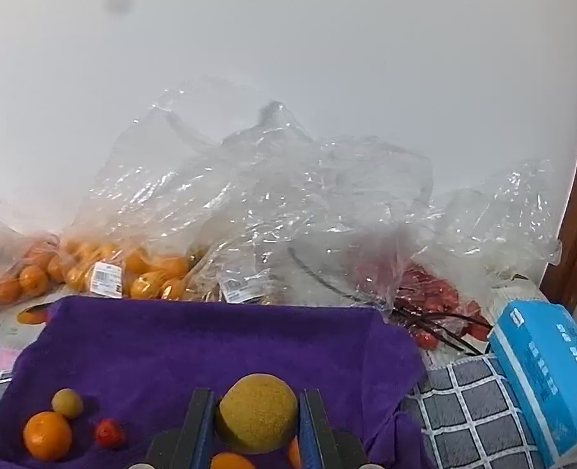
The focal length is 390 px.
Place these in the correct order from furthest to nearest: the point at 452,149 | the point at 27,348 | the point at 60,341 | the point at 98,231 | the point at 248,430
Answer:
the point at 452,149 > the point at 98,231 > the point at 60,341 > the point at 27,348 > the point at 248,430

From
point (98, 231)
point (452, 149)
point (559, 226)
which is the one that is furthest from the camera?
point (559, 226)

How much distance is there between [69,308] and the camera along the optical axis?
35.3 centimetres

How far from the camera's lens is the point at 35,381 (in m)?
0.274

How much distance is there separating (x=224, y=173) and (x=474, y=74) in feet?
1.079

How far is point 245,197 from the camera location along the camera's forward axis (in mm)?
395

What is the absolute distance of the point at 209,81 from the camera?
1.380 ft

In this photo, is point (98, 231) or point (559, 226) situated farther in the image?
point (559, 226)

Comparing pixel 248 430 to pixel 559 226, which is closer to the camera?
pixel 248 430

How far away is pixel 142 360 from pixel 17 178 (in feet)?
1.118

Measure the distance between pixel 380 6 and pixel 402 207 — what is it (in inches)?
9.88

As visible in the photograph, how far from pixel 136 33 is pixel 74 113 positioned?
12.9 cm

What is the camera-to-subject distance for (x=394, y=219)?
32.3 centimetres

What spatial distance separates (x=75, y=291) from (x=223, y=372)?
0.245m

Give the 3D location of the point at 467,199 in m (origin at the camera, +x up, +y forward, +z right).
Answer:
(0.053, 0.466, 0.230)

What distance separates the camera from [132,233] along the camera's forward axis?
0.422 meters

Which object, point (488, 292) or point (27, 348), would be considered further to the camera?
point (488, 292)

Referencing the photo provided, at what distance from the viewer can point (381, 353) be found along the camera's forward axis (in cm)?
32.2

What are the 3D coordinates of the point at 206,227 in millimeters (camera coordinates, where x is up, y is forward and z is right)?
(9, 423, -89)

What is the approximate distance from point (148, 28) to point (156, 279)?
0.293 meters

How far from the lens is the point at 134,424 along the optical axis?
27.0cm

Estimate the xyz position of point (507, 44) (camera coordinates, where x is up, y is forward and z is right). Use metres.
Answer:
(0.252, 0.395, 0.276)

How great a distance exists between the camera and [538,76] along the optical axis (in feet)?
1.348
